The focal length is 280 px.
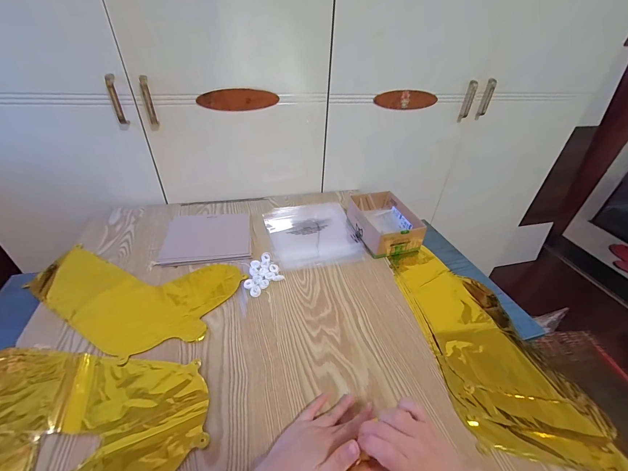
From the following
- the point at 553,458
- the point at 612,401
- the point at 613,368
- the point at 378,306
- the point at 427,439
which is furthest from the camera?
the point at 613,368

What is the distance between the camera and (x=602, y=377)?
2.396ft

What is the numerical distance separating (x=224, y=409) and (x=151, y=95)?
26.13 inches

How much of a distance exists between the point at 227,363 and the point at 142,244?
1.287 ft

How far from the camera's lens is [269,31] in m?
0.663

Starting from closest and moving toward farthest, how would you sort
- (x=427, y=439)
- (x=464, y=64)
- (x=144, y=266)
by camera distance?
1. (x=427, y=439)
2. (x=144, y=266)
3. (x=464, y=64)

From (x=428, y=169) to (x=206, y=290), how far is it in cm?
91.7

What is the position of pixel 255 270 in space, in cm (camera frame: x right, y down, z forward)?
(-12.6, 7.6, 59.9)

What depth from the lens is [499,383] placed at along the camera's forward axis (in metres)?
0.435

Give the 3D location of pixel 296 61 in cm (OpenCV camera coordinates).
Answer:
(-4.5, -44.0, 70.7)

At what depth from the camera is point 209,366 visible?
0.433 metres

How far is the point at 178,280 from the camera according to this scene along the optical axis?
1.898 feet

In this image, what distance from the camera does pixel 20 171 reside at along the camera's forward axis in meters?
0.818

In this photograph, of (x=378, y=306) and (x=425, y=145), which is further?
(x=425, y=145)

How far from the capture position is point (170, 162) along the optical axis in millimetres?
758

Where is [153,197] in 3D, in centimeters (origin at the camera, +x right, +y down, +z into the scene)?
(-60.9, -14.2, 106.0)

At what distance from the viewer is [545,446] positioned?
14.62 inches

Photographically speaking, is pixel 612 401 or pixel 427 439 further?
pixel 612 401

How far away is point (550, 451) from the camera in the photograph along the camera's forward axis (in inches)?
14.46

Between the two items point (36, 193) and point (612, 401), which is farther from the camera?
point (36, 193)

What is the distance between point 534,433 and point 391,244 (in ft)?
1.257

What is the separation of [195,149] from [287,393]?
65.7 centimetres

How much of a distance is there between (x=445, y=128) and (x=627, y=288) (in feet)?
6.862
